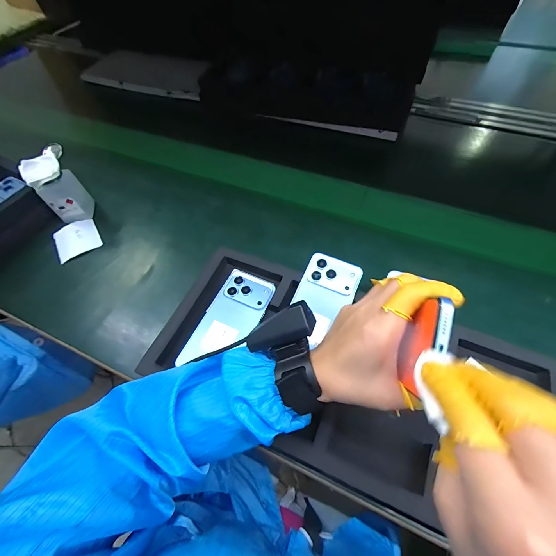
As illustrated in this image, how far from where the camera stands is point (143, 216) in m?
0.54

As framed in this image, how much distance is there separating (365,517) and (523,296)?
445 millimetres

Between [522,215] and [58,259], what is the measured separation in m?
1.42

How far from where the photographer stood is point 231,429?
0.26 meters

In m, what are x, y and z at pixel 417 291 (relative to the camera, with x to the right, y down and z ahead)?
(0.110, 0.011, 0.217)

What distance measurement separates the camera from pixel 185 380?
0.928 ft

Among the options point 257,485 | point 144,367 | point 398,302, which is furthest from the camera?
point 257,485

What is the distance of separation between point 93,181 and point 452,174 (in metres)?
1.65

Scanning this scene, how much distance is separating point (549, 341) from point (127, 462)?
0.51m

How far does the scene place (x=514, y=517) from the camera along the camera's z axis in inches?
4.38

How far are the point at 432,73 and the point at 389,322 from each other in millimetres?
2787

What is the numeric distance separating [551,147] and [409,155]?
0.44 metres

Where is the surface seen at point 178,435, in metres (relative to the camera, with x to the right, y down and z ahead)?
(-0.093, 0.146, 0.256)

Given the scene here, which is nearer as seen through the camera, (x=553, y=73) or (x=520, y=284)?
(x=520, y=284)

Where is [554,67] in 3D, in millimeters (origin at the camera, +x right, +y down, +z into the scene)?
(1712, -1303, 1701)

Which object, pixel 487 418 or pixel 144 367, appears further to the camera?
pixel 144 367

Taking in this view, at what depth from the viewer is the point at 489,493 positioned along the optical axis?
4.70 inches

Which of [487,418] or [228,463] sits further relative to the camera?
[228,463]

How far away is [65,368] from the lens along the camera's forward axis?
69.0 cm

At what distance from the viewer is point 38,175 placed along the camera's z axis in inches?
17.37

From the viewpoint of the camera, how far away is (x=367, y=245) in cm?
48.8

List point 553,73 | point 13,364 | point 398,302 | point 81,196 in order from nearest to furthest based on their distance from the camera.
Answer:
point 398,302 < point 81,196 < point 13,364 < point 553,73

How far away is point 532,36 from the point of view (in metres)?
1.65
